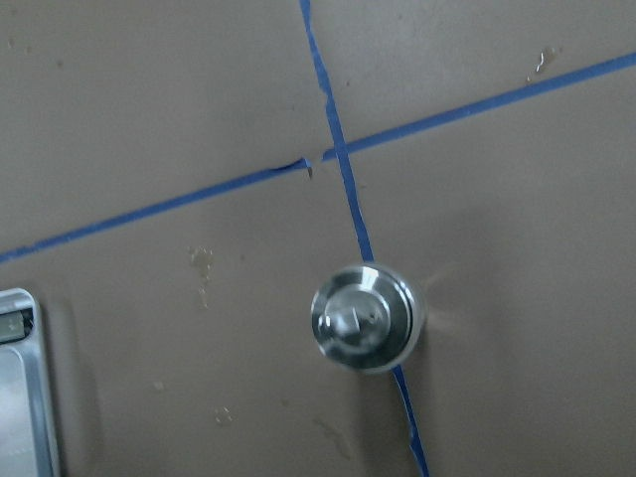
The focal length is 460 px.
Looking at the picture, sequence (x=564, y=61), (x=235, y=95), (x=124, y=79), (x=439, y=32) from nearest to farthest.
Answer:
(x=564, y=61) → (x=439, y=32) → (x=235, y=95) → (x=124, y=79)

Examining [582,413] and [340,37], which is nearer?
[582,413]

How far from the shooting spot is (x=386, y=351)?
0.234 meters

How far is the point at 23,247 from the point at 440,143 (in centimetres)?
43.6

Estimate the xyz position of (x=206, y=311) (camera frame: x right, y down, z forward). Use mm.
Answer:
(-106, 70, 432)

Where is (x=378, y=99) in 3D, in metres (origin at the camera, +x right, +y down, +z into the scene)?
(0.053, -0.124, 0.414)

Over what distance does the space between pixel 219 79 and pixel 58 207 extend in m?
0.216

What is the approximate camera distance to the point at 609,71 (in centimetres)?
37.3

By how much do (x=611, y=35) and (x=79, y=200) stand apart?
1.687ft

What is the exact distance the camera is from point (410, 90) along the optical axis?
40.8 centimetres

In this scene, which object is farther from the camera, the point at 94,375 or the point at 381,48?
the point at 94,375

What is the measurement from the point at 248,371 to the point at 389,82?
28.9 cm

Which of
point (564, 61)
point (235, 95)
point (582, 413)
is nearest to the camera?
point (582, 413)

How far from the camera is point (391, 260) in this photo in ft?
1.307

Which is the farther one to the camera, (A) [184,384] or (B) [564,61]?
(A) [184,384]

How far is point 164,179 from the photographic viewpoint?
454mm

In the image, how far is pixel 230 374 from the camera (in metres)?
0.421

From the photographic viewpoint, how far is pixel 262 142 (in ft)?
1.427

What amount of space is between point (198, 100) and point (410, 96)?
206mm

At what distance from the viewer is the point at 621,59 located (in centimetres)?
37.2

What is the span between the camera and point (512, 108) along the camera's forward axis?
387mm

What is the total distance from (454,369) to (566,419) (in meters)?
0.091

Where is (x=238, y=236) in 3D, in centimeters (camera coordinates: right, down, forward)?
(-7.5, -0.1, 43.1)
